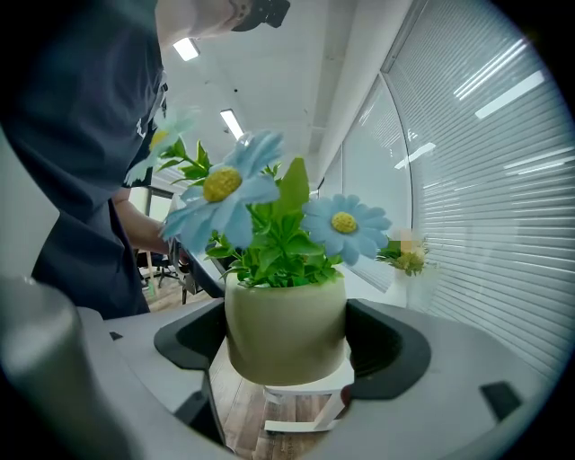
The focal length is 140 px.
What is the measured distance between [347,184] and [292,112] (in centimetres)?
174.1

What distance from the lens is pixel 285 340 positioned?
0.070 m

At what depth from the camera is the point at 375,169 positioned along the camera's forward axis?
2.646 feet

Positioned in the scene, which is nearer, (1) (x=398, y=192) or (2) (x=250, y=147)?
(2) (x=250, y=147)

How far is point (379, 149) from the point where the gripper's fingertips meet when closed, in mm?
1058

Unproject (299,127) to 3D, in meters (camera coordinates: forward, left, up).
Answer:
(2.177, -0.198, 2.002)

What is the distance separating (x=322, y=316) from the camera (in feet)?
0.245

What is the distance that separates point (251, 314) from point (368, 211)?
100 millimetres

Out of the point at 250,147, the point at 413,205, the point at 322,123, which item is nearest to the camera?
the point at 250,147

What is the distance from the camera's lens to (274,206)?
83 mm

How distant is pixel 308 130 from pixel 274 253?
2.950 m

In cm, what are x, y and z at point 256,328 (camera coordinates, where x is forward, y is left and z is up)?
(7.2, 2.0, -5.7)

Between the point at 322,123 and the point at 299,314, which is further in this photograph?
the point at 322,123

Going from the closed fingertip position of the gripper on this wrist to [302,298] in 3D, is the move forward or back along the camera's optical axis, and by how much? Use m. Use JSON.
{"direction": "back", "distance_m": 0.033}

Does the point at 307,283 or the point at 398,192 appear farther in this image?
the point at 398,192

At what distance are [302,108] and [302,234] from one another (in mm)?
2679

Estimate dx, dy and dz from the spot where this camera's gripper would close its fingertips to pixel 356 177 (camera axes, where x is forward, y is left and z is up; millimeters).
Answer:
(1002, -611, 563)

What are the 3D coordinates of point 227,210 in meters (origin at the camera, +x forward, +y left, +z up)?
(0.057, 0.027, 0.010)

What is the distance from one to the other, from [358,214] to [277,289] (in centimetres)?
6.9

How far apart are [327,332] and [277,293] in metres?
0.043

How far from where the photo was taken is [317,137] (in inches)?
93.69

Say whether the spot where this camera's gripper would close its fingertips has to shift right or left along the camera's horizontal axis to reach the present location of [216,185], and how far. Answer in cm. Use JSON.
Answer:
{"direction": "left", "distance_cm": 2.8}

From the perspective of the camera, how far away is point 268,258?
0.079m

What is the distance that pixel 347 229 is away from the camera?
0.075 m

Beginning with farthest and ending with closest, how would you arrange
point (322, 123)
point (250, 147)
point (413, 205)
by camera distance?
point (322, 123)
point (413, 205)
point (250, 147)

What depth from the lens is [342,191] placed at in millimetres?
1460

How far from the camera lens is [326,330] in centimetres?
7.5
